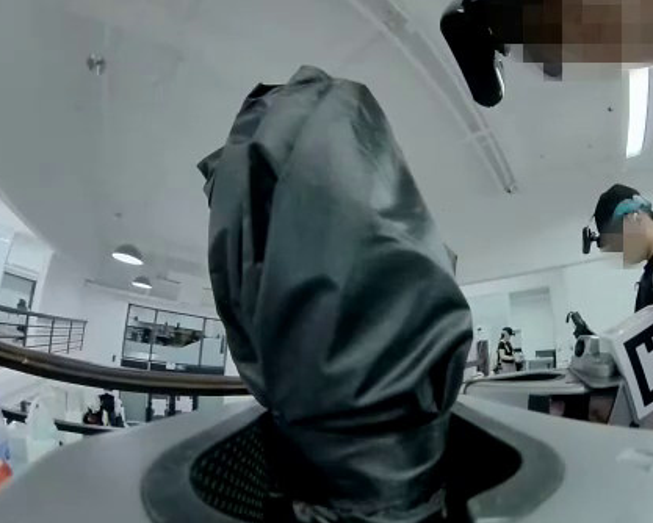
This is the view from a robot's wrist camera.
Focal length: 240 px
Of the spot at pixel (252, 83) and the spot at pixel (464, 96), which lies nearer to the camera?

The spot at pixel (464, 96).

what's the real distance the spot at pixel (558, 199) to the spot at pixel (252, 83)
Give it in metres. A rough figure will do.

~4.2 meters.

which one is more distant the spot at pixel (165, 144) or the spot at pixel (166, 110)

The spot at pixel (165, 144).

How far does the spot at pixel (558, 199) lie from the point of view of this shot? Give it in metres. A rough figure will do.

~2.5 meters.

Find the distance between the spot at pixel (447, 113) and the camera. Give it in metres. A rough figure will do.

~2.2 meters.

